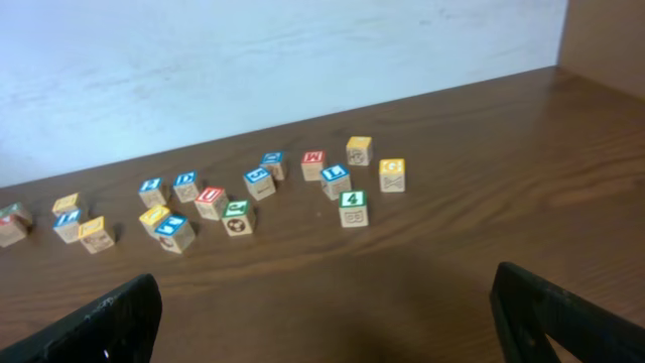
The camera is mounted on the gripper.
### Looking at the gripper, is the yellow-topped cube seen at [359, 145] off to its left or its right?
Right.

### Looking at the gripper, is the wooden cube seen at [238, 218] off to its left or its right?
Left.

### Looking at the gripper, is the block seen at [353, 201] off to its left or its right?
Right.

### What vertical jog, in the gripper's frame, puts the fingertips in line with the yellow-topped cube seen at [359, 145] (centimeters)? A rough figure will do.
Down by 8 cm.

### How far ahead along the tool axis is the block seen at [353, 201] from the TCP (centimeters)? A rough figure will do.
25 cm.

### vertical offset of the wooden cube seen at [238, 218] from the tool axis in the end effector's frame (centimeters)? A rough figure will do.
Down by 13 cm.

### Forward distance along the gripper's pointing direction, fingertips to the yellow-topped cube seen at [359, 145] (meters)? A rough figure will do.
0.37 m.

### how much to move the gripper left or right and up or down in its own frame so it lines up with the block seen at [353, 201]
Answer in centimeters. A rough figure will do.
Right by 4 cm / down by 10 cm.

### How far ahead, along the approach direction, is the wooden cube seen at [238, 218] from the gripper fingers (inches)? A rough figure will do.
10 in.

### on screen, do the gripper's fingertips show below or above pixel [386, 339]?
Above.

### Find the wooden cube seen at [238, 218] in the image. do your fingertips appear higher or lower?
Lower.

